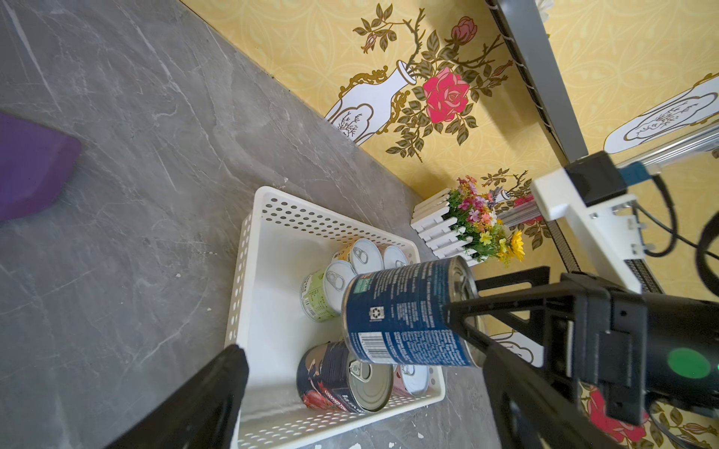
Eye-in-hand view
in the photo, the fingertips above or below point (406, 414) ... Above
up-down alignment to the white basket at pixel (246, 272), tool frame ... Down 3.1 in
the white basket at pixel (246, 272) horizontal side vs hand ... Left
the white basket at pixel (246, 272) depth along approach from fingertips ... 5.9 in
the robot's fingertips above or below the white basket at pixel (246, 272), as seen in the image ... Below
